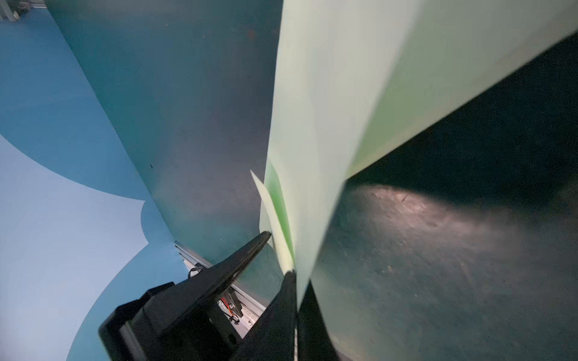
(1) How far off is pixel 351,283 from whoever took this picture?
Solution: ~15.1 centimeters
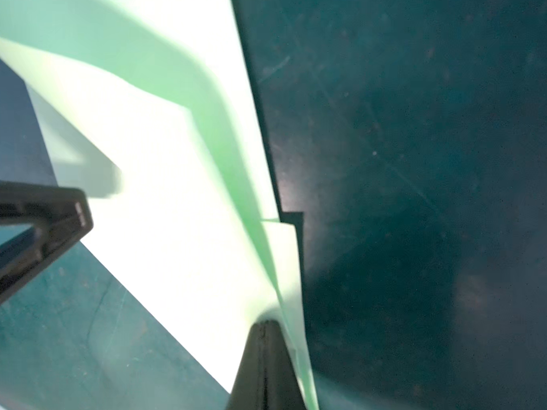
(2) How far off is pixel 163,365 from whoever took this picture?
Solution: ~12.5 centimeters
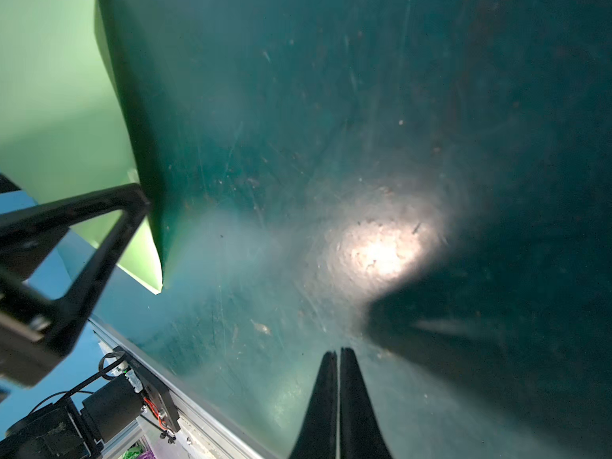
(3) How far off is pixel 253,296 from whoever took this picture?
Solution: ~14.6 centimeters
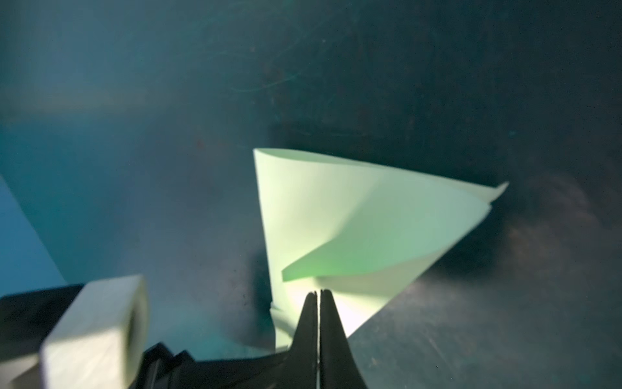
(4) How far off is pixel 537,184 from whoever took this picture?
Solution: ~6.7 centimeters
